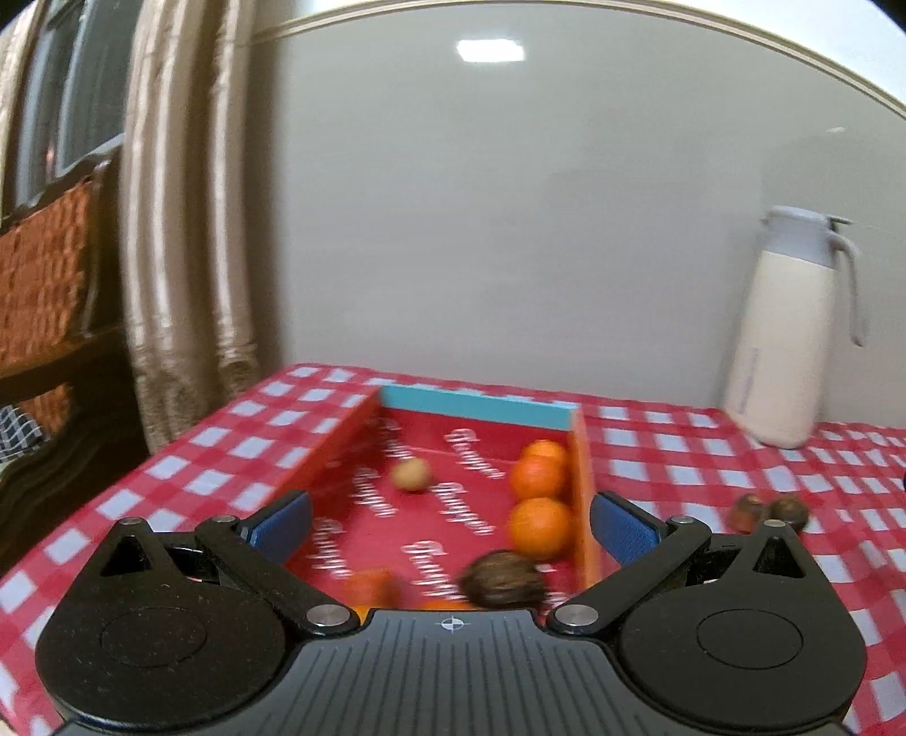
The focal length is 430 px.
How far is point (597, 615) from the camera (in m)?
0.060
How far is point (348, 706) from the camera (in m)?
0.041
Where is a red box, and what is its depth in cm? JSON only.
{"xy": [351, 446], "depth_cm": 30.8}
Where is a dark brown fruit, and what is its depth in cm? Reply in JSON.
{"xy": [501, 580], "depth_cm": 19.6}
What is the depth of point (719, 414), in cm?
43.8
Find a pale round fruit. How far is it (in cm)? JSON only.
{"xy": [411, 474], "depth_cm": 29.8}
